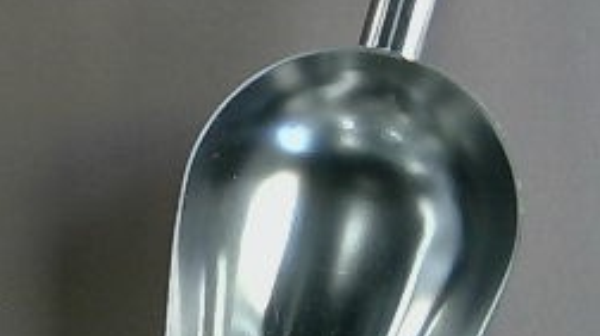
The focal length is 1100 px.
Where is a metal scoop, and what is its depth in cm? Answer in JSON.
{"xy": [346, 232], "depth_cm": 33.1}
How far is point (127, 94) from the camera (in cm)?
36.5
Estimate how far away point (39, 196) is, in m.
0.358
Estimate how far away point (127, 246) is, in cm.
35.4
